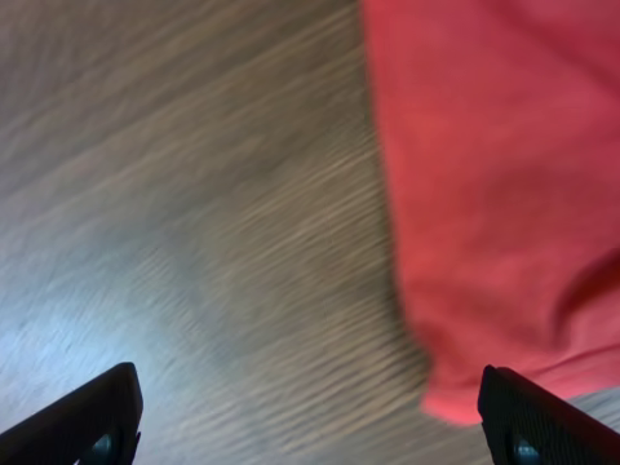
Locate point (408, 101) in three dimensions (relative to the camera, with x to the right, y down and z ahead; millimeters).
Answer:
(36, -48, 152)

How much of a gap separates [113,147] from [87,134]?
1.2 cm

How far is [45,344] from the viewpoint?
17.2cm

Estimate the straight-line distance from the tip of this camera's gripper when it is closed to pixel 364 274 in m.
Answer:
0.067

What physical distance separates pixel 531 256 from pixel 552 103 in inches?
2.16

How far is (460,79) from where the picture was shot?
150 mm

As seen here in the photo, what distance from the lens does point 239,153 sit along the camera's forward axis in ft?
0.529

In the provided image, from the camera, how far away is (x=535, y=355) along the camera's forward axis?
0.145 metres

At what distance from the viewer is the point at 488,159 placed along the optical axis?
0.149 metres

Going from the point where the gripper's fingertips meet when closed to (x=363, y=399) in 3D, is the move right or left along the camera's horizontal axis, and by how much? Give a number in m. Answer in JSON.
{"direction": "right", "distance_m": 0.018}

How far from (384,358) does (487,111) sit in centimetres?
9.8

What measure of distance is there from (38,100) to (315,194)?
0.119 meters

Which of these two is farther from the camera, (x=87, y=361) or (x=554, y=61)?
(x=87, y=361)

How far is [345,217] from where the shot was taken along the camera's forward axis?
0.157m

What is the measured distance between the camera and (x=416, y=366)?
0.509ft

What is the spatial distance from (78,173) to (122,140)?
0.023 meters

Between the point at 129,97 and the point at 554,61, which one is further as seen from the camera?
the point at 129,97

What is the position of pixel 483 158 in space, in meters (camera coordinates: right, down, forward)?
(0.063, -0.027, 0.150)

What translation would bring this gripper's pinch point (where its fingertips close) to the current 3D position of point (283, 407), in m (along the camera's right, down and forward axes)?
(-0.012, 0.033, 0.066)

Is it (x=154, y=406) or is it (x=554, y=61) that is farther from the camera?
(x=154, y=406)

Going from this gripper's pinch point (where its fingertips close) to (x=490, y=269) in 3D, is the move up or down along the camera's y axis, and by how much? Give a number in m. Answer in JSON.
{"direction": "up", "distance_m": 0.021}

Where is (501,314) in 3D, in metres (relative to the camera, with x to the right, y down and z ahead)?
(0.069, 0.029, 0.148)

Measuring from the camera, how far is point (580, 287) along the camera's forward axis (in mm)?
145

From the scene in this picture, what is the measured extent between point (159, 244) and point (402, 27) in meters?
0.123

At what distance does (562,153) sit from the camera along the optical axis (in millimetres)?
146
